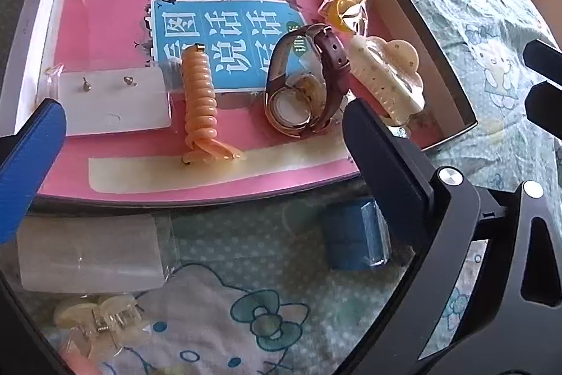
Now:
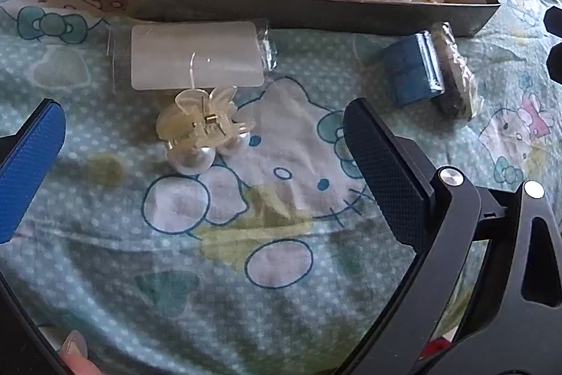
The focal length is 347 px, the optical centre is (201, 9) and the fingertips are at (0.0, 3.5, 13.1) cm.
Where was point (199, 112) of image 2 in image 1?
[90, 322]
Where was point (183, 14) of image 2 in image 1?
[70, 209]
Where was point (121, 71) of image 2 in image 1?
[11, 265]
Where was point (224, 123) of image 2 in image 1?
[118, 332]
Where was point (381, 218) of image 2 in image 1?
out of view
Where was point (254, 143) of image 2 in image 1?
[159, 329]
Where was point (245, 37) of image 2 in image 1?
[144, 235]
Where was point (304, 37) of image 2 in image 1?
[218, 221]
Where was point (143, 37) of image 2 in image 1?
[29, 235]
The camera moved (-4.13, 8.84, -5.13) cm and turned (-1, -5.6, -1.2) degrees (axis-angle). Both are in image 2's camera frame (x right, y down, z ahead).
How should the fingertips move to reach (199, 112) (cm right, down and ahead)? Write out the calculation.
In image 1: (90, 322)
Lens distortion: too large to triangulate
Estimated depth ≈ 15.9 cm
Right of the camera ≈ -0.1 cm
Down from the camera ≈ 4.9 cm
From the fingertips = (right, down, depth) - fingertips = (-0.1, 4.9, 15.9) - (0.0, 3.5, 13.1) = (-0.1, 1.4, 2.8) cm
Between the fingers? no
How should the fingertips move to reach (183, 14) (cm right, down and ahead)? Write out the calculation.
In image 1: (70, 209)
Lens distortion: too large to triangulate
Estimated depth ≈ 19.2 cm
Right of the camera = (x - centre x) × depth / focal length = (183 - 201) × 19.2 / 347 = -1.0 cm
Down from the camera = (y - centre y) × depth / focal length = (14 - 9) × 19.2 / 347 = 0.3 cm
From the fingertips = (right, down, depth) - fingertips = (-1.0, 0.3, 19.2) - (0.0, 3.5, 13.1) = (-1.0, -3.2, 6.1) cm
Between the fingers? no
